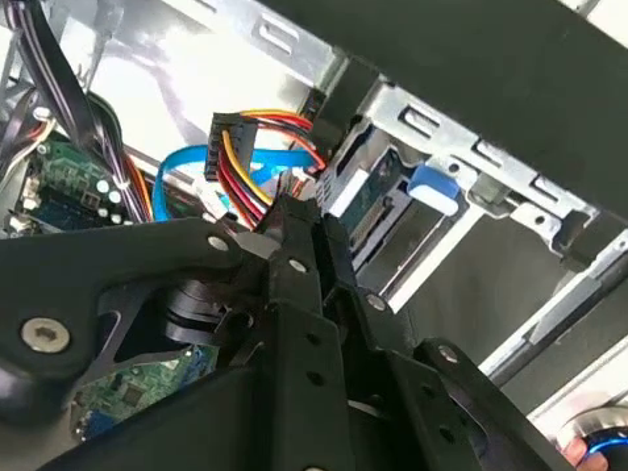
[request] Which is closer to the camera if you compare the spot at pixel 175,408 and the spot at pixel 190,134?
[reply] The spot at pixel 175,408 sits closer.
[request] I'm checking: the spot at pixel 94,412 further than 10 inches from the camera? Write 1 for yes and 0 for no.
[reply] 1
[request] camera to the spot at pixel 364,215 distance pls
[reply] Roughly 7.5 inches from the viewpoint.
[request] Under 2 inches from the camera, the spot at pixel 389,416? Write 1 for yes and 0 for no.
[reply] 0
